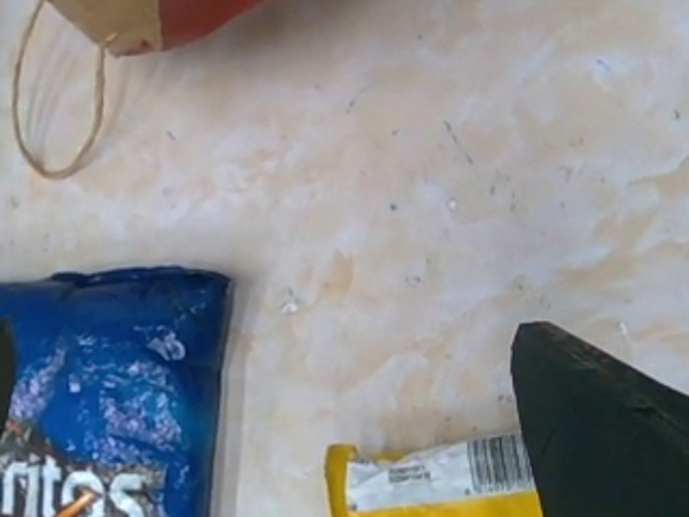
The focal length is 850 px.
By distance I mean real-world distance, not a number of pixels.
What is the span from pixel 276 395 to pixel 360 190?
0.097m

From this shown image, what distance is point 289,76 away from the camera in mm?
408

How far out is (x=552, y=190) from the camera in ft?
1.125

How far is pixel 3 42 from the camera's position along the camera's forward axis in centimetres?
50.2

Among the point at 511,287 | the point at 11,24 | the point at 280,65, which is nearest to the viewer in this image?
the point at 511,287

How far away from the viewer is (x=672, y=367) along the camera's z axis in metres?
0.309

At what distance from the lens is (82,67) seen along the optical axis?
0.467 meters

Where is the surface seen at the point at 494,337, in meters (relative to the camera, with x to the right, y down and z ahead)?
(0.058, 0.030, 0.337)

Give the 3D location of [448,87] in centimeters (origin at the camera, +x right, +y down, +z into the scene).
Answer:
(4.6, -7.6, 37.3)

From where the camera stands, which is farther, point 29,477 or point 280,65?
point 280,65

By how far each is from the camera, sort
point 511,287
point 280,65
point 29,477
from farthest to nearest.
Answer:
point 280,65
point 29,477
point 511,287

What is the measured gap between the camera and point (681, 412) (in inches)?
4.09

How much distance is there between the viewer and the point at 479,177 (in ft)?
1.169

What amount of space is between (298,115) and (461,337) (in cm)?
13.4

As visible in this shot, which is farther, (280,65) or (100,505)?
(280,65)

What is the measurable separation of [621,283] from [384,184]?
108mm

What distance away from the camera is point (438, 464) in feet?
1.028

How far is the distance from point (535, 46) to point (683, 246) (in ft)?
0.347

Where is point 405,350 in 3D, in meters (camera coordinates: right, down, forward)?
(0.025, 0.037, 0.349)

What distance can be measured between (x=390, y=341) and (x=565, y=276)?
0.074 metres

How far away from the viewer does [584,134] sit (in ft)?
1.127

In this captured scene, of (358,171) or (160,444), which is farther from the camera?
(358,171)

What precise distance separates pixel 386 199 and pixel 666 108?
0.117 meters
